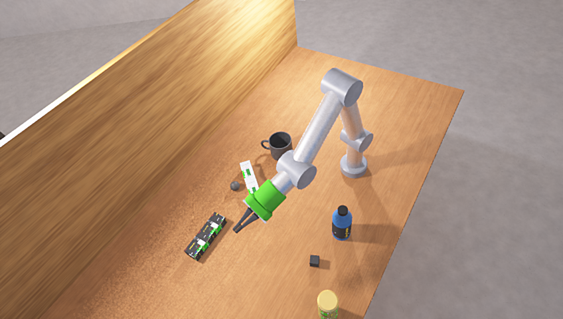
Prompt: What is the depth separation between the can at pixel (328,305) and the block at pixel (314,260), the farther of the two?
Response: From the camera, the block at pixel (314,260) is more distant than the can at pixel (328,305) by 18.1cm.

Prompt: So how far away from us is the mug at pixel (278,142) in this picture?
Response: The z-distance from the camera to the mug at pixel (278,142) is 131.4cm.

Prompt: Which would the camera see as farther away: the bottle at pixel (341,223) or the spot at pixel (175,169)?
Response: Between the bottle at pixel (341,223) and the spot at pixel (175,169), the object deeper in the scene is the spot at pixel (175,169).

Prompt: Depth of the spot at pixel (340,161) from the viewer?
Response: In camera coordinates, the spot at pixel (340,161) has a depth of 124.4cm.

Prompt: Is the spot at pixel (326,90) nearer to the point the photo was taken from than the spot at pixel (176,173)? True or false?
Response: True.

